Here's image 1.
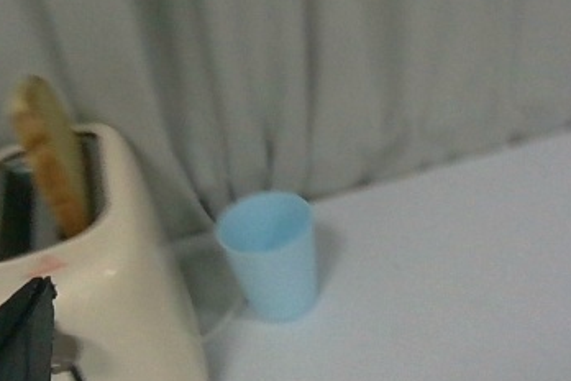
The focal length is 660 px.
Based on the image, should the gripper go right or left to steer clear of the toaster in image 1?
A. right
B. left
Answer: A
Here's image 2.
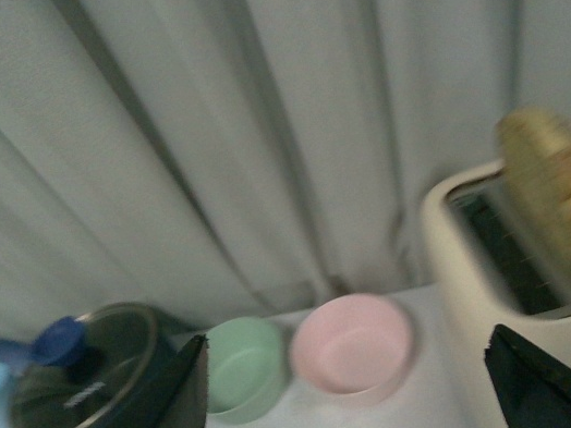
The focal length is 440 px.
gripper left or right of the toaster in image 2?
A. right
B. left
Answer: B
